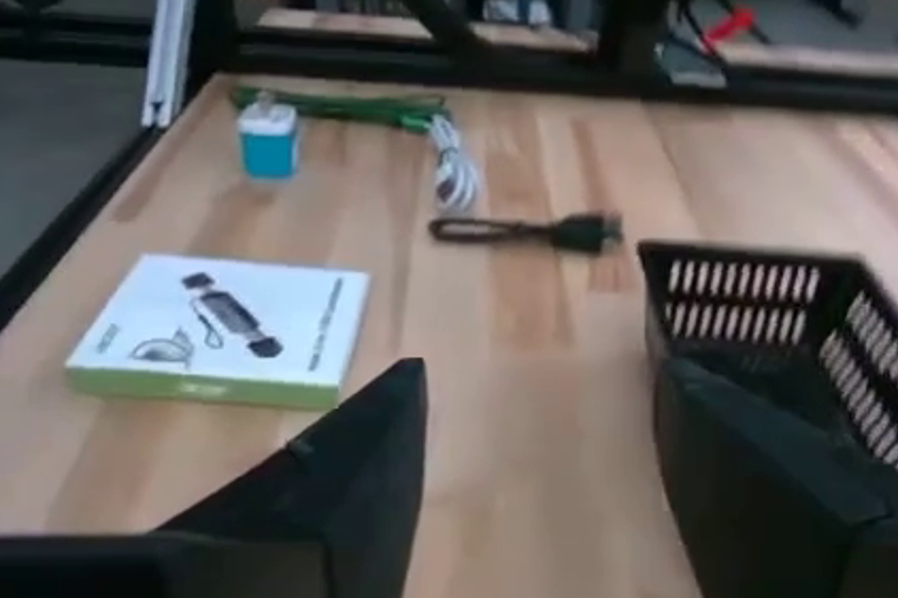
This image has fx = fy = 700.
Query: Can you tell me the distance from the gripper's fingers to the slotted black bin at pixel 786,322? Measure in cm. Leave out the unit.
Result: 27.5
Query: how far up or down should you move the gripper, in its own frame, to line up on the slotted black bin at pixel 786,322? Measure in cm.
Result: 8.8 down
